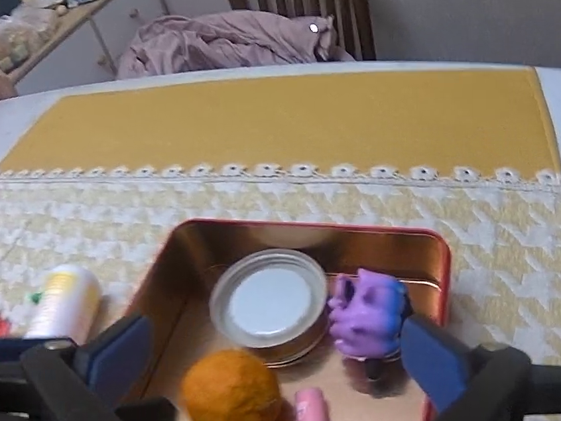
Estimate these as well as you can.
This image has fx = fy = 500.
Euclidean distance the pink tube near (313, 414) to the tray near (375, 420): 1.6 inches
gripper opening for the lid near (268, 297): 3.0 inches
